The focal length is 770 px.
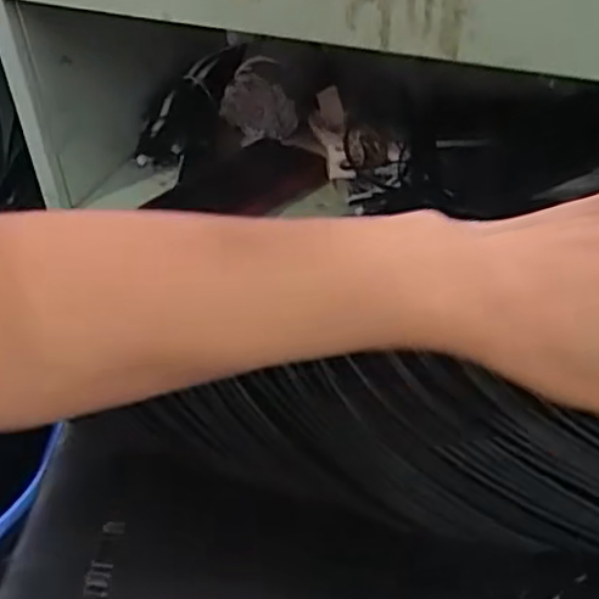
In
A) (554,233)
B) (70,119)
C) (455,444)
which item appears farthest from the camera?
(70,119)

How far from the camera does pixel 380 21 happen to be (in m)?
0.410

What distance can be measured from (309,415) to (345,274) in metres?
0.140

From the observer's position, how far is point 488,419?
35.9 cm

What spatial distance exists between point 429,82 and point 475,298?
45.3 centimetres

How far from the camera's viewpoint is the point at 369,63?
647mm

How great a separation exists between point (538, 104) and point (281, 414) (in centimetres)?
39.6

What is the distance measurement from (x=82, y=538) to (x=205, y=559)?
0.070m

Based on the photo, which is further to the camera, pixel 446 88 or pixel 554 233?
pixel 446 88

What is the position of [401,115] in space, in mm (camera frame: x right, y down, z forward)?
(89, -164, 675)

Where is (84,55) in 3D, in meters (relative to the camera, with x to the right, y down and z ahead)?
(-0.172, -0.196, 0.594)

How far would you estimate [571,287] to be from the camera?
24.3 cm

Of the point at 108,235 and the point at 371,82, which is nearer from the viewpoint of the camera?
the point at 108,235

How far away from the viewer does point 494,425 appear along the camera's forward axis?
359 millimetres

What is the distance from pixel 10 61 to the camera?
57.3cm

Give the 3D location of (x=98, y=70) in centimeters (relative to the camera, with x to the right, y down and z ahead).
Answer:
(-16.5, -18.8, 60.7)

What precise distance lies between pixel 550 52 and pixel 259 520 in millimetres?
289

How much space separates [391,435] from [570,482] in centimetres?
7.9

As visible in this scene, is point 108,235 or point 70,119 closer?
point 108,235

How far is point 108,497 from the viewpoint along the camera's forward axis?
44.9cm

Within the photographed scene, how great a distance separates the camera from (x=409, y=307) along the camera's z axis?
0.251m

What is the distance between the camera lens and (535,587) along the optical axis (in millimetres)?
415

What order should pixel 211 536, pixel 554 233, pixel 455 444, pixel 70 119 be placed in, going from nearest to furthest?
pixel 554 233
pixel 455 444
pixel 211 536
pixel 70 119
